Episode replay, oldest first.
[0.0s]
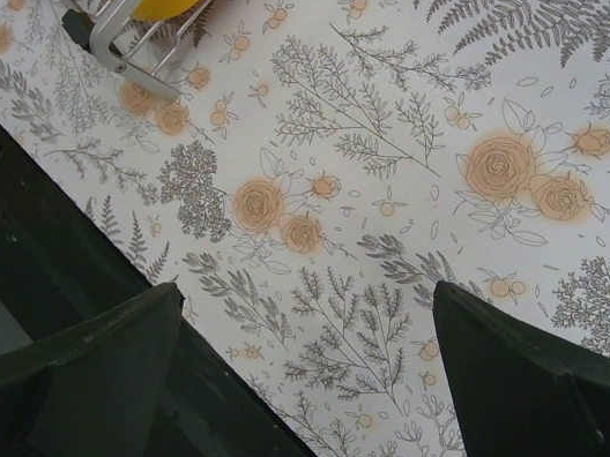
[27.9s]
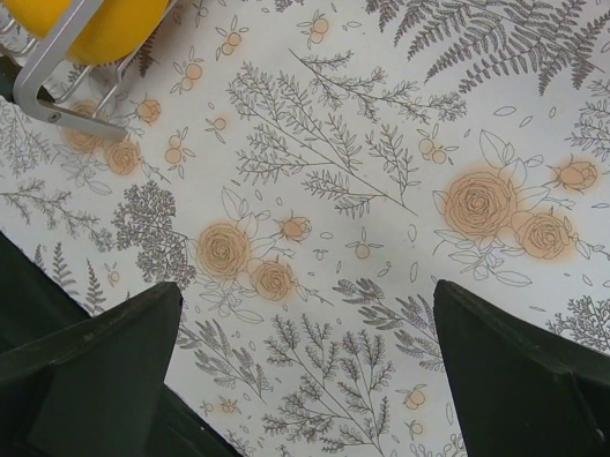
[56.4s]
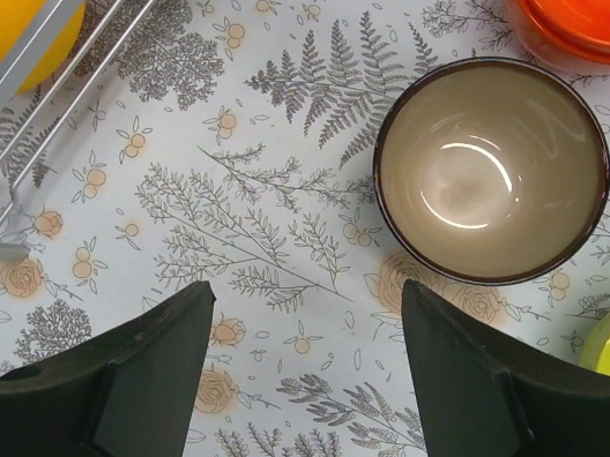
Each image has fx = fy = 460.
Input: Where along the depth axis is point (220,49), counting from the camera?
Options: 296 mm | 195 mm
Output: 296 mm
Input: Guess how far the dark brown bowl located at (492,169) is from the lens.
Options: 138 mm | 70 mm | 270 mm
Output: 270 mm
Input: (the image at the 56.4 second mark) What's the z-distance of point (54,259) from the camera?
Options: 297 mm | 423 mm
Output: 297 mm
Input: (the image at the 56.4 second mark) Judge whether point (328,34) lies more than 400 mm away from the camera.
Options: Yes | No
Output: No
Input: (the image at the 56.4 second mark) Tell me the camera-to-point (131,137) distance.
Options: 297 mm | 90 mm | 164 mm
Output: 297 mm
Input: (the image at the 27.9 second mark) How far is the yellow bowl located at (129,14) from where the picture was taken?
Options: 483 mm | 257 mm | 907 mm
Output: 257 mm
